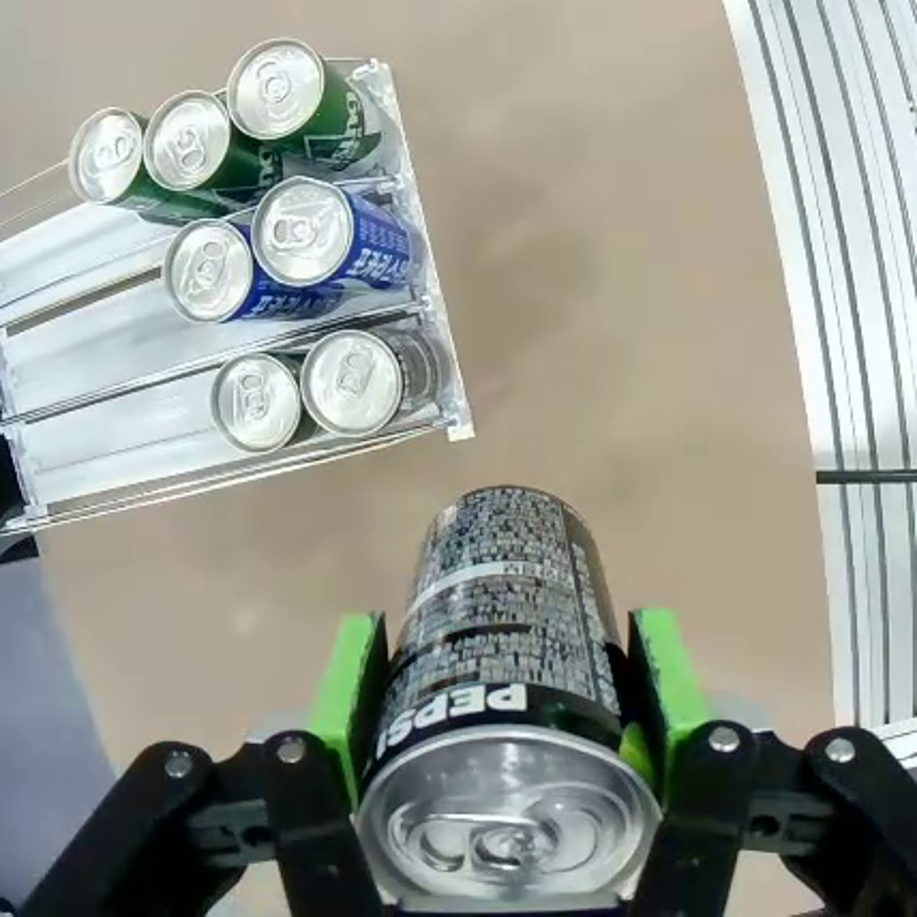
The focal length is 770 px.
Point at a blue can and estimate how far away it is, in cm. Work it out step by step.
Position in the image: (320, 236)
Endpoints: (332, 185), (332, 286)
Size in the image = 286 − 185 = 101 px
Real size ≈ 4.7 cm
Distance = focal length × real size / size in the image = 770 × 4.7 / 101 = 35.8 cm
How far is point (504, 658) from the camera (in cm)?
12.0
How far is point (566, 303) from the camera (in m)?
0.475
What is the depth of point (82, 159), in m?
0.358
